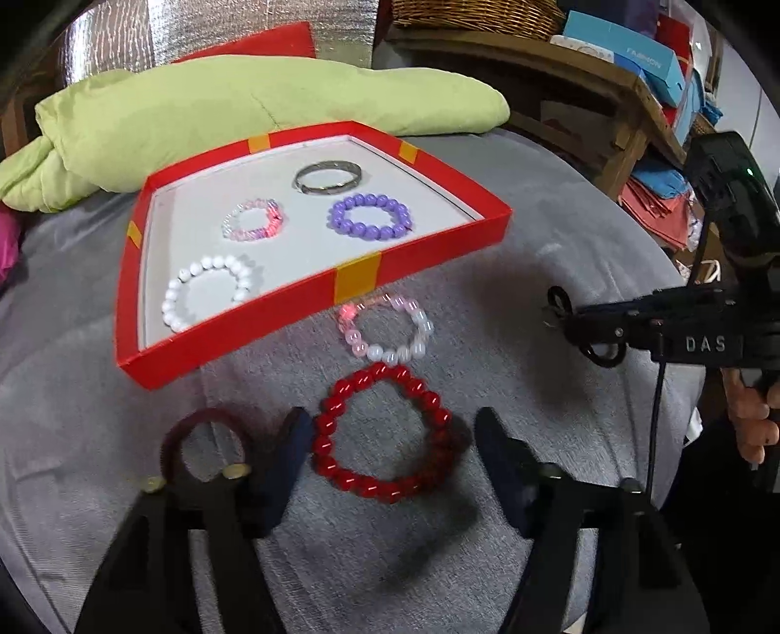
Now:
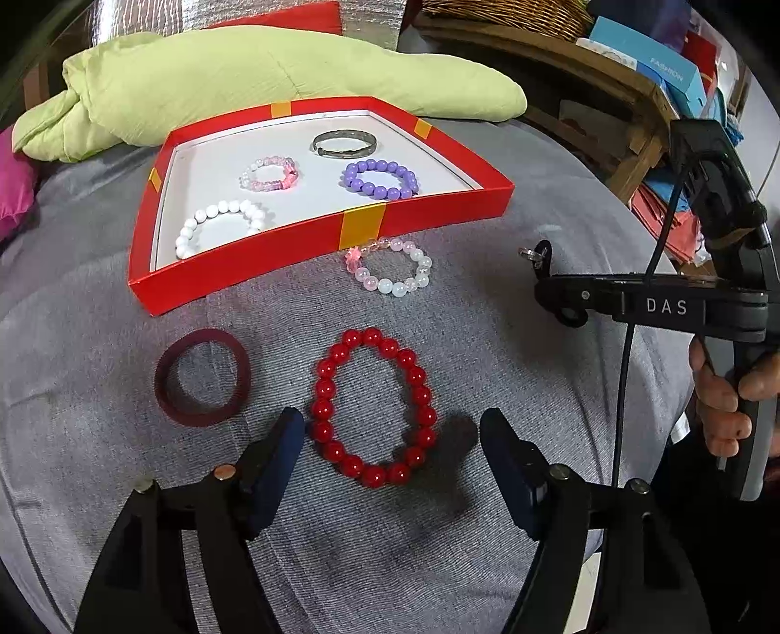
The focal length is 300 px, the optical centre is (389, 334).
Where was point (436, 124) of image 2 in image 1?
[421, 144]
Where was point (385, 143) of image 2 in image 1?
[371, 171]
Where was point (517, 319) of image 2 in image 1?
[528, 361]
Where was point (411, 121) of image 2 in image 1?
[395, 144]
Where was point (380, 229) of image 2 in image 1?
[376, 280]
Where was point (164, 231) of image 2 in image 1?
[149, 294]
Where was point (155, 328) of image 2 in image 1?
[152, 404]
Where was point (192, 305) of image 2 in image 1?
[187, 377]
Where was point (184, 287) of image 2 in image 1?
[176, 361]
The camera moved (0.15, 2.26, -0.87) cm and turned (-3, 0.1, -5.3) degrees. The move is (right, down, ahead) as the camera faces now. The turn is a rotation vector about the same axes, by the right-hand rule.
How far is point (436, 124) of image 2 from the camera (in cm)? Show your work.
Match in image 1: (421, 144)
Lens distortion: too large to triangulate
Depth by eye ≈ 35.7 cm
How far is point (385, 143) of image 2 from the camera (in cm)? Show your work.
Match in image 1: (371, 171)
Lens distortion: too large to triangulate
Depth by eye ≈ 26.5 cm
